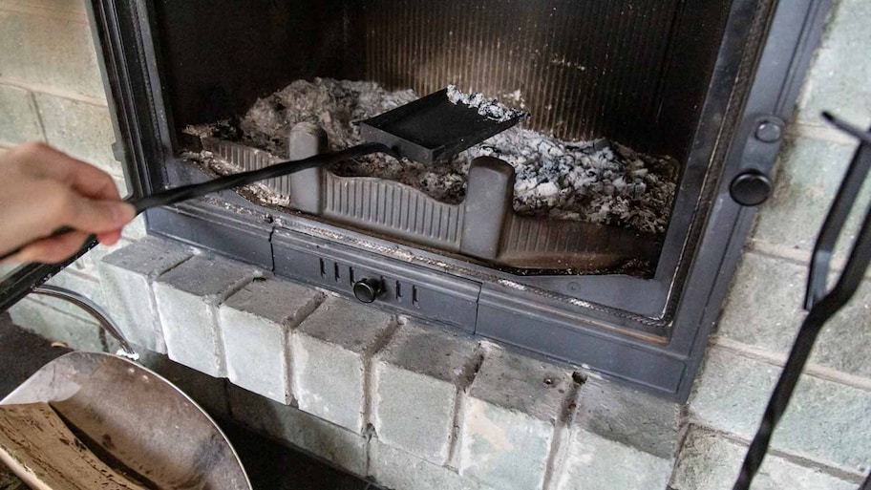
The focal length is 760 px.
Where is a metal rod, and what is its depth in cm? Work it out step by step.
Pixel: (91, 311)
Opposite edges: (43, 285), (137, 354)
Size in the image = sqrt((137 - 43)^2 + (354 - 285)^2) = 117 px
Physical size ≈ 12.6 cm
Depth = focal length * physical size / size in the image = 760 * 12.6 / 117 = 81.8 cm
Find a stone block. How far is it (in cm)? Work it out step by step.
Pixel: (419, 390)
Opposite edges: (409, 452), (430, 329)
Size in the image = sqrt((430 - 409)^2 + (452 - 329)^2) = 125 px
Physical size ≈ 11.5 cm
Depth = focal length * physical size / size in the image = 760 * 11.5 / 125 = 69.9 cm
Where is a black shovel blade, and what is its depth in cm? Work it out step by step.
Pixel: (434, 127)
Opposite edges: (361, 133), (525, 116)
Size in the image = sqrt((525 - 361)^2 + (133 - 116)^2) = 165 px
Physical size ≈ 15.5 cm
Depth = focal length * physical size / size in the image = 760 * 15.5 / 165 = 71.4 cm
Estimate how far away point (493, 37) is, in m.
0.823
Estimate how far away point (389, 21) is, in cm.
87.2
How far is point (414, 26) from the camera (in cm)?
85.9
